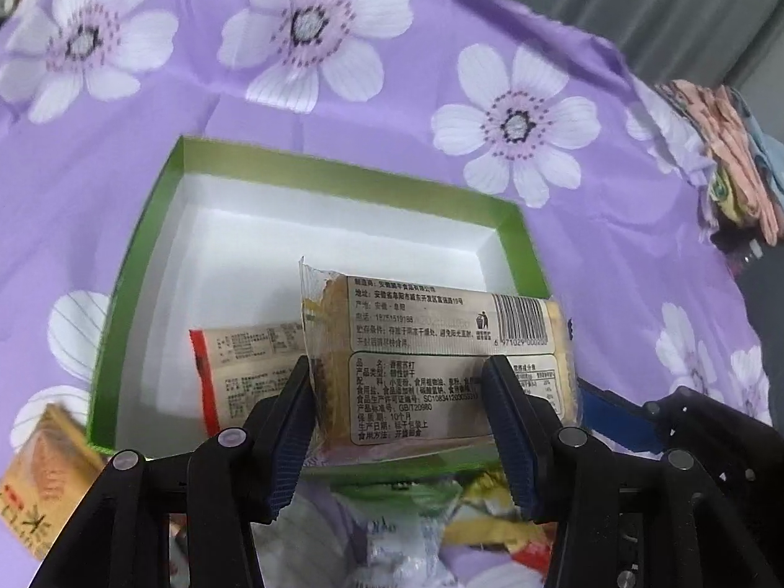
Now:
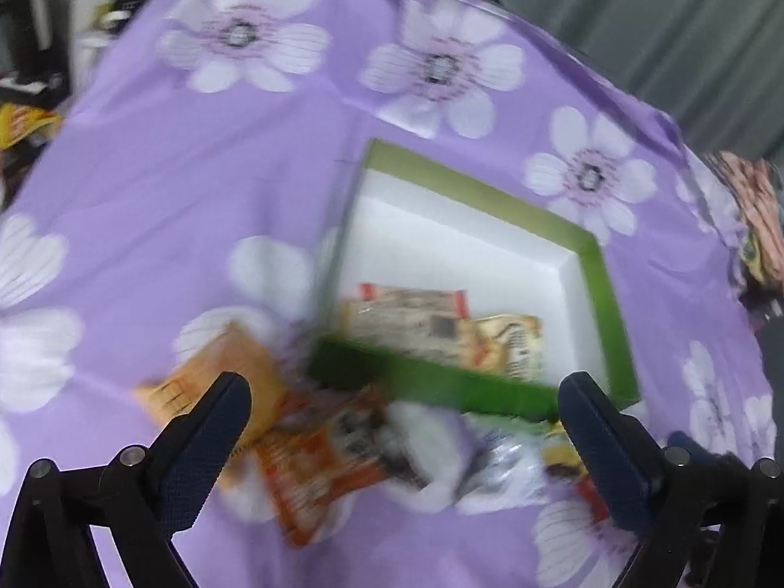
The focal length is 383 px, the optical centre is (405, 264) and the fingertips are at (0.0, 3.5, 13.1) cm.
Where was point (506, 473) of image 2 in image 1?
[392, 572]
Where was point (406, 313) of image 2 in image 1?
[246, 367]
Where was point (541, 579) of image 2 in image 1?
out of view
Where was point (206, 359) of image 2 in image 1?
[24, 462]
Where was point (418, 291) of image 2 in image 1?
[267, 329]
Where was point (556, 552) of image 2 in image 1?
out of view
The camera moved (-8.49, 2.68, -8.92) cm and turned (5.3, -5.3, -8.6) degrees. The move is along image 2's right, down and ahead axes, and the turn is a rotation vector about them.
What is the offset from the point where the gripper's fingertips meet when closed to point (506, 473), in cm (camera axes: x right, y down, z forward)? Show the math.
Same point in image 1: (392, 572)
Lens distortion: too large to triangulate
Depth by eye: about 21.9 cm
Right of the camera: about 6.6 cm
Down from the camera: about 13.8 cm
From the fingertips = (right, down, depth) - fingertips = (6.6, 13.8, 21.9) - (0.0, 3.5, 13.1) = (6.6, 10.3, 8.8) cm
Between the fingers? no
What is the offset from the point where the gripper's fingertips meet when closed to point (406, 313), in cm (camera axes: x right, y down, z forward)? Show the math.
Same point in image 1: (246, 367)
Lens distortion: too large to triangulate
Depth by eye: about 27.7 cm
Right of the camera = (x - centre x) * depth / focal length = (406 - 405) * 27.7 / 383 = 0.1 cm
Down from the camera = (y - centre y) * depth / focal length = (313 - 264) * 27.7 / 383 = 3.5 cm
From the fingertips = (right, down, depth) - fingertips = (0.1, 3.5, 27.7) - (0.0, 3.5, 13.1) = (0.1, 0.0, 14.6) cm
Between the fingers? no
